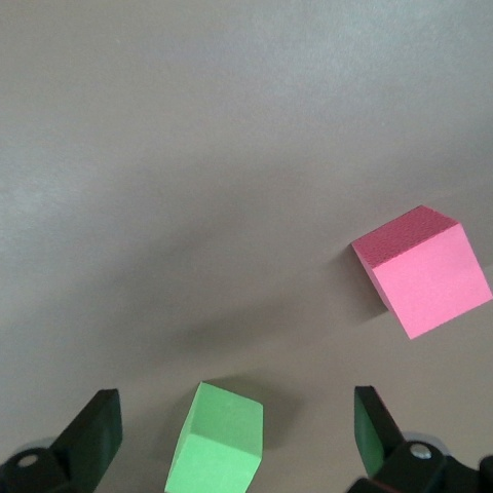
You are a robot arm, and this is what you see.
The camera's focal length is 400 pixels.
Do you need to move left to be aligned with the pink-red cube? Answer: No.
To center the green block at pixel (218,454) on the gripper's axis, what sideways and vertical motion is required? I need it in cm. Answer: Left by 2.3 centimetres / down by 10.5 centimetres.
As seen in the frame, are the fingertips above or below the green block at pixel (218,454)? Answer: Above.
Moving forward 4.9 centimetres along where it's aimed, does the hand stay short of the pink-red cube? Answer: Yes.
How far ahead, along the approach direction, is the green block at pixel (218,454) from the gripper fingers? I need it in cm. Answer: Approximately 11.3 centimetres.
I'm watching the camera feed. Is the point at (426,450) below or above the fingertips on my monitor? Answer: Below.
